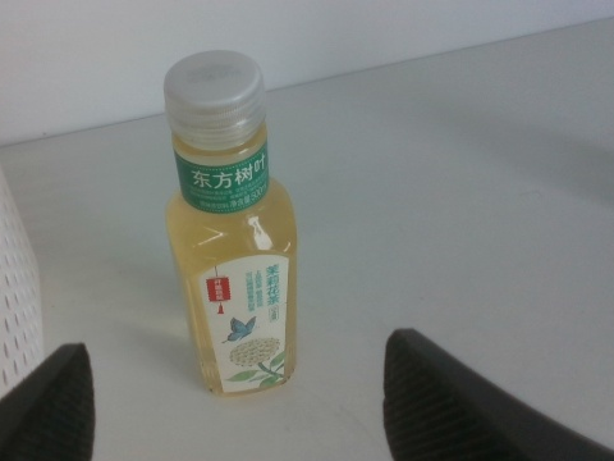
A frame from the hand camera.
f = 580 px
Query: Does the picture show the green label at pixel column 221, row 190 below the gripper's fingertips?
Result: No.
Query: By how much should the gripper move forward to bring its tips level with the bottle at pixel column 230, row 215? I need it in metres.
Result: 0.128 metres ahead.
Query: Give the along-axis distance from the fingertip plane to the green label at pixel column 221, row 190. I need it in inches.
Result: 4.8 inches ahead.
